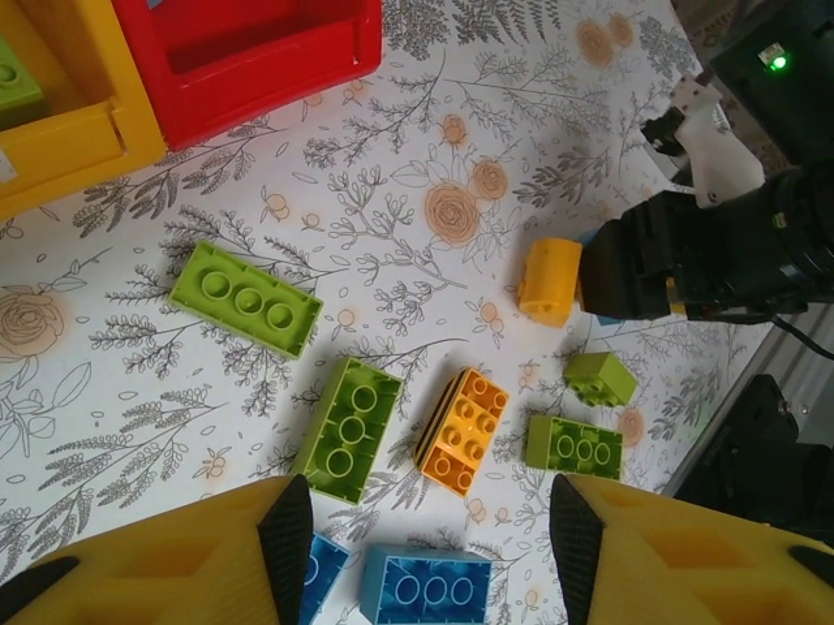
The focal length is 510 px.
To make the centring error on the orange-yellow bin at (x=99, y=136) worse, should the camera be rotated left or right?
right
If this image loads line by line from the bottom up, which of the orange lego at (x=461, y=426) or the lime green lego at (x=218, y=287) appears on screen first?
the orange lego
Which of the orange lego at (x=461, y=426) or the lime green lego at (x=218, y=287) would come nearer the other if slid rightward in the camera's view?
the lime green lego
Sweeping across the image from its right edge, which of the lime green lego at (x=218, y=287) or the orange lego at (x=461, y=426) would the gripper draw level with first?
the orange lego
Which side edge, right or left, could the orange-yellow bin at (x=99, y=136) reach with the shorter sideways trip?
left
